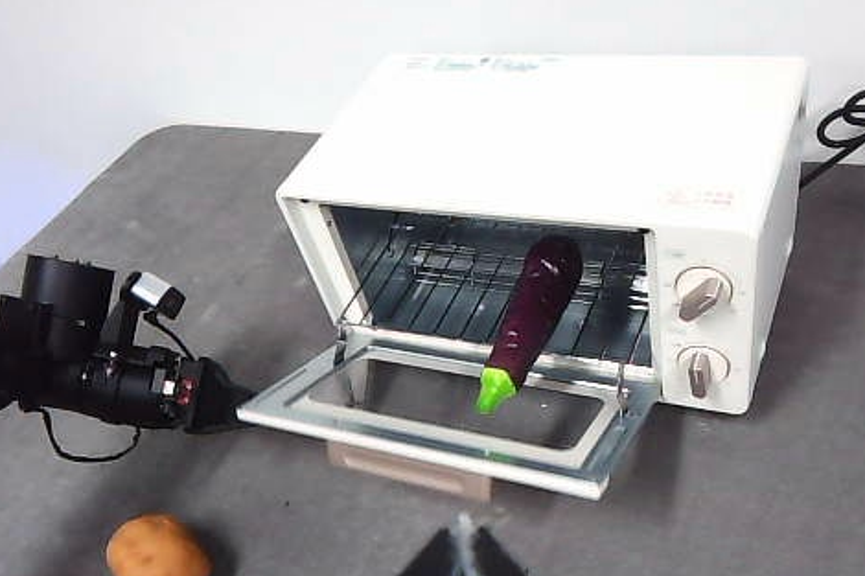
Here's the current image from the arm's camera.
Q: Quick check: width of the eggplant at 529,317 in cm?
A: Approx. 3.8 centimetres
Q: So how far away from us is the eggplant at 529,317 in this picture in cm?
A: Approx. 60.8 centimetres
